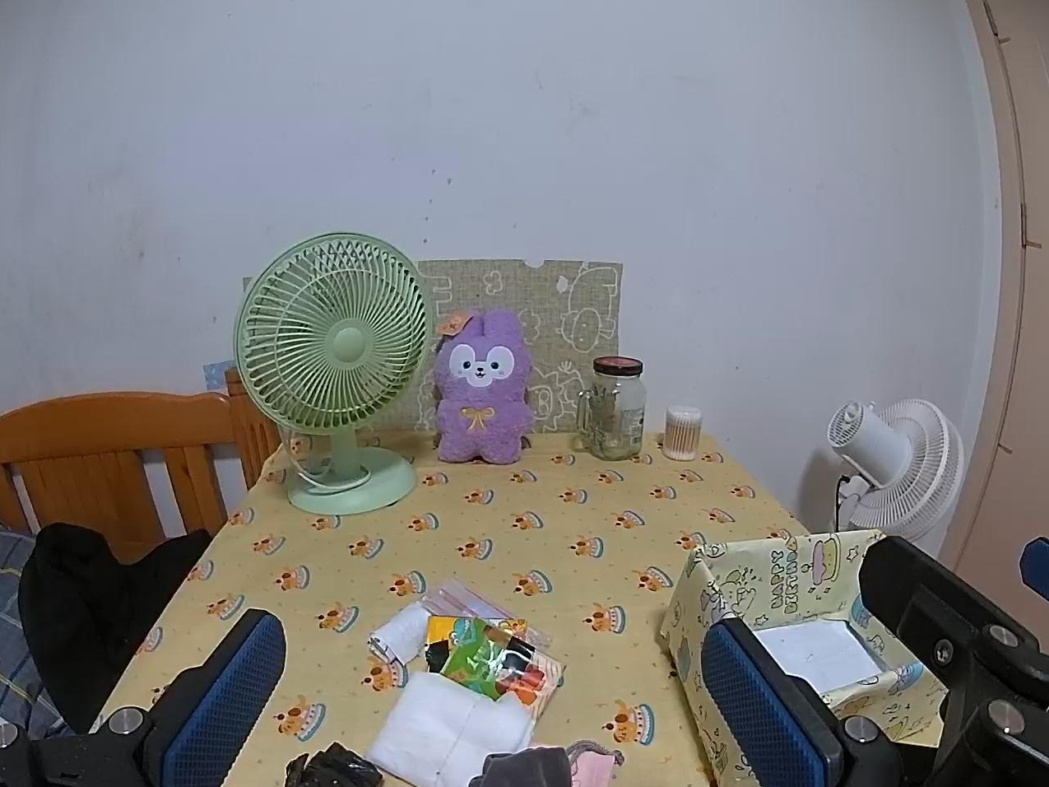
the purple plush toy real width = 0.124 meters.
the white cloth @ <437, 738>/the purple plush toy farther from lens = The purple plush toy.
the purple plush toy real-world length = 0.216 meters.
